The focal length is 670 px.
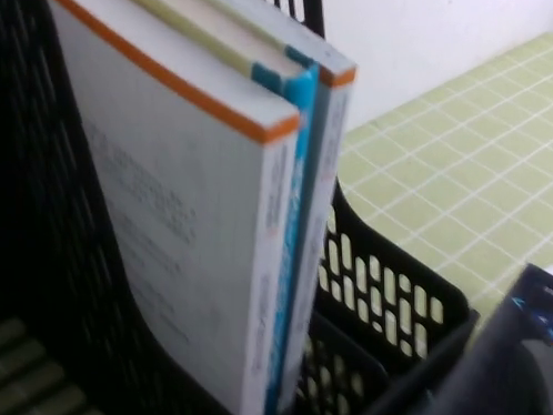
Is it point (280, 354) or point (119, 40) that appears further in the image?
point (280, 354)

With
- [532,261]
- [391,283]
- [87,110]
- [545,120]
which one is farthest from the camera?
[545,120]

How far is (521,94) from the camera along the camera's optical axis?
0.878 m

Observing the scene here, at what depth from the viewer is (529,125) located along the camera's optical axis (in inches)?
32.14

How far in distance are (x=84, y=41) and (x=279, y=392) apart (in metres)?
0.197

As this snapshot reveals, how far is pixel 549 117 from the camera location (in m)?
0.839

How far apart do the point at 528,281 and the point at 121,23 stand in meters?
0.310

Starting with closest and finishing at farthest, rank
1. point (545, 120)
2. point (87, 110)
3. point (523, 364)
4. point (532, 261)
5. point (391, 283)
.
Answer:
point (523, 364)
point (87, 110)
point (391, 283)
point (532, 261)
point (545, 120)

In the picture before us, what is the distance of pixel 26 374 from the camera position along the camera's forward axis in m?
0.481

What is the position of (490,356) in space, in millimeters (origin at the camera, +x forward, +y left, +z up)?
(381, -122, -85)

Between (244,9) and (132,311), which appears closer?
(244,9)

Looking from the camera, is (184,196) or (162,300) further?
(162,300)

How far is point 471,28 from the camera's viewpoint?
831 millimetres

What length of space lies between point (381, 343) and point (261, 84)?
285 mm

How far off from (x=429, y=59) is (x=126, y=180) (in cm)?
57.5

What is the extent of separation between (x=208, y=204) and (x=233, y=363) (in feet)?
0.297

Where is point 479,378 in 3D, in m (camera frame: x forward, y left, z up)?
(0.367, -0.111, -0.094)

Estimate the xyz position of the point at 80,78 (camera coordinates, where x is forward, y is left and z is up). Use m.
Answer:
(0.288, 0.082, 0.054)

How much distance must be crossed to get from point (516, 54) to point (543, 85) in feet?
0.290

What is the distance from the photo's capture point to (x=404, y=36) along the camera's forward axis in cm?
73.5

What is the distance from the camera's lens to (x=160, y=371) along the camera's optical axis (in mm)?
370

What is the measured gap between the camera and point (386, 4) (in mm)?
683

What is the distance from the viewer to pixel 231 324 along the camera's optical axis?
298 mm
